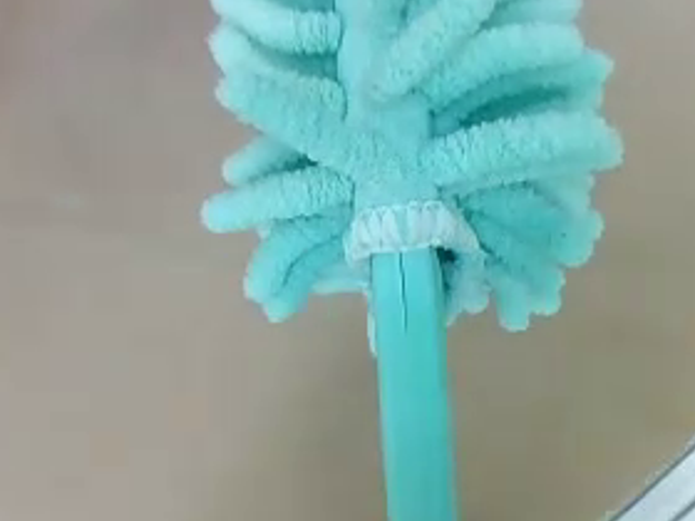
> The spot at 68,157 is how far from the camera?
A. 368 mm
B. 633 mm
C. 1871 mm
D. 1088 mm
A.
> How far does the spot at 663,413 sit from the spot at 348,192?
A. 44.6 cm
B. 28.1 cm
B.
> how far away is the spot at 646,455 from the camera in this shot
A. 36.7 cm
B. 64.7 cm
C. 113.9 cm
A.
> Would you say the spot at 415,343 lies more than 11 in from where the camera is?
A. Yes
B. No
B.
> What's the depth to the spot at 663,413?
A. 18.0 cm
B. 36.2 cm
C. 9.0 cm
B.
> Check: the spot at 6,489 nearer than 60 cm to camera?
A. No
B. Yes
B.
